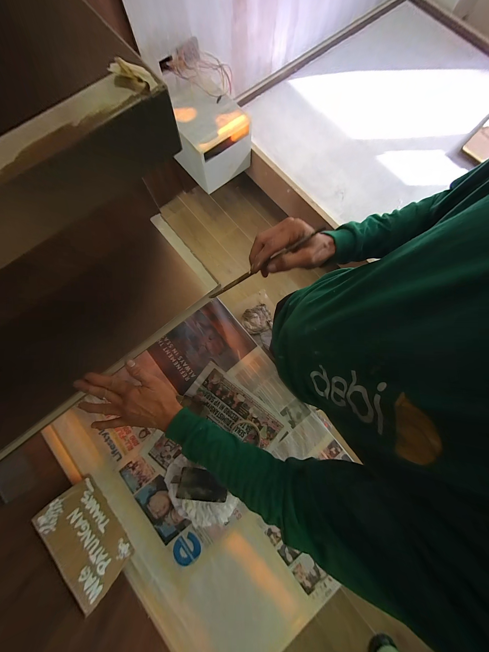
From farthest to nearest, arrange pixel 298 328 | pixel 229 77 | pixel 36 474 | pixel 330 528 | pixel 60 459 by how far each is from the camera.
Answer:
pixel 229 77 > pixel 60 459 > pixel 36 474 > pixel 298 328 > pixel 330 528

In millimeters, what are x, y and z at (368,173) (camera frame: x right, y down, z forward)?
(872, -1069, 1443)

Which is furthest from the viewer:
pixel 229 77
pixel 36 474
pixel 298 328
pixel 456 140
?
pixel 456 140

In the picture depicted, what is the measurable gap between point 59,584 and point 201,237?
1.67 meters

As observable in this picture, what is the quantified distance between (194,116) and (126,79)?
142.3 centimetres

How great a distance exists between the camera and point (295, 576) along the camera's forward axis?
530 millimetres

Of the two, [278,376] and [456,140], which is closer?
[278,376]

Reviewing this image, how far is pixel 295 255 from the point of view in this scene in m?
0.30

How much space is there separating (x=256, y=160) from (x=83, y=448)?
168.3 cm

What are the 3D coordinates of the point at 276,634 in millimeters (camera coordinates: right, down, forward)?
(78, 761, 506)

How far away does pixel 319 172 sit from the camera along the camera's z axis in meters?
1.41

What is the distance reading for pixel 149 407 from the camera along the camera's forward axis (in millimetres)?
364

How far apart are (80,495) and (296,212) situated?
1513 millimetres

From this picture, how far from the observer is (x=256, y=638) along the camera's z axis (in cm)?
50.2

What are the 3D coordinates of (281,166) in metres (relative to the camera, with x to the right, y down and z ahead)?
(0.233, -1.007, 1.300)

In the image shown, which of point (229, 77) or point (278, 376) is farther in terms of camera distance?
point (229, 77)

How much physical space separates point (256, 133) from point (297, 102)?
62.5cm

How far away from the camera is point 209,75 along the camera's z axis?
1.08 metres

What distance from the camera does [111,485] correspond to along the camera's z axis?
56.3 cm

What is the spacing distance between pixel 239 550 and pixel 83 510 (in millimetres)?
413

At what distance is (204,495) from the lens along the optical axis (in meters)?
0.50

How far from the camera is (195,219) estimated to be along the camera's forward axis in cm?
162.2

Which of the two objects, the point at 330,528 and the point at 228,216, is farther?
the point at 228,216
